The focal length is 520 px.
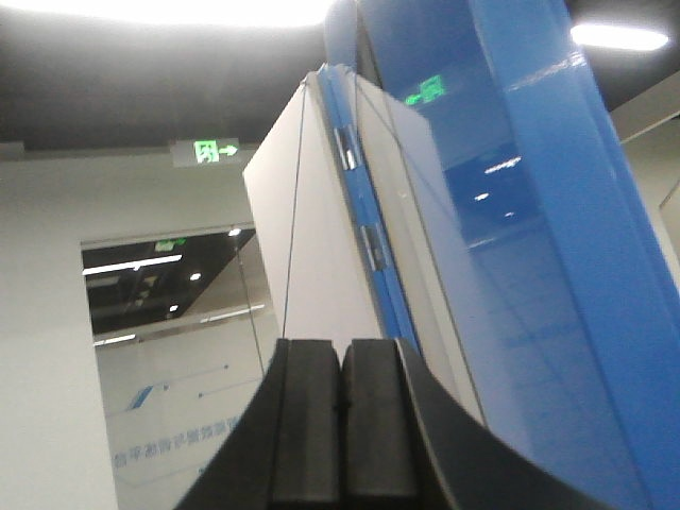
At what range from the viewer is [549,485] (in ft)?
0.231

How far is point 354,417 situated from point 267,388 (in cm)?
1.7

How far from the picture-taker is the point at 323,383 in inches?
3.88

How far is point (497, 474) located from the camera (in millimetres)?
73

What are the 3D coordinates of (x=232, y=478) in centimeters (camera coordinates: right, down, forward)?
(-1.5, 3.5, 7.6)

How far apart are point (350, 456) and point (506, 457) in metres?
0.024

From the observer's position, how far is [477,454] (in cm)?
7.8

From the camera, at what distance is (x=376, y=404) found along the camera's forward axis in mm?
96

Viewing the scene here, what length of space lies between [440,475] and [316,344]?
0.044m

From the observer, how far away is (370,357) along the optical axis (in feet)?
0.356

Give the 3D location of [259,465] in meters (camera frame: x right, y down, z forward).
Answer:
(-0.012, 0.034, 0.079)

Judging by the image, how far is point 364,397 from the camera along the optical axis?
0.097 m

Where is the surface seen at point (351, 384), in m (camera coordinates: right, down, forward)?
(0.002, 0.028, 0.101)

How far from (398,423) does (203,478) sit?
0.109 feet

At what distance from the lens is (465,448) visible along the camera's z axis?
0.079m

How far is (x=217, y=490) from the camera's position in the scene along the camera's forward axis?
0.074 metres
